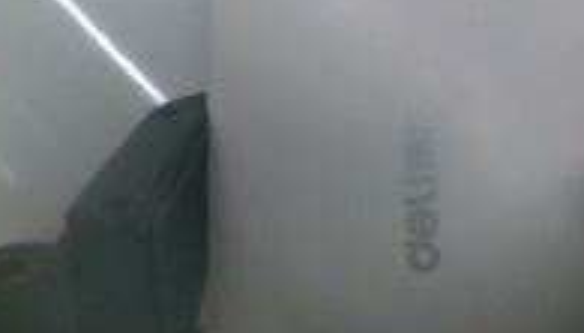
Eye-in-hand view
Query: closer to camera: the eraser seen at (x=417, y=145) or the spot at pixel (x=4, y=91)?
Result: Going with the eraser seen at (x=417, y=145).
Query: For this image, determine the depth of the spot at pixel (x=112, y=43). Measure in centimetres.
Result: The camera is 15.5 cm from the spot at pixel (x=112, y=43).
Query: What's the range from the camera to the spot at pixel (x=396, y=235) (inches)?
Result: Close to 3.4 in.
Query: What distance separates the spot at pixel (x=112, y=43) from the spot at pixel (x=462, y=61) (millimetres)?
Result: I get 96 mm.
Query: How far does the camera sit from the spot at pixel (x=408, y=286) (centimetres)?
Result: Estimated at 8.6 cm.
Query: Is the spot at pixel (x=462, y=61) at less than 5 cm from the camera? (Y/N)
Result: N
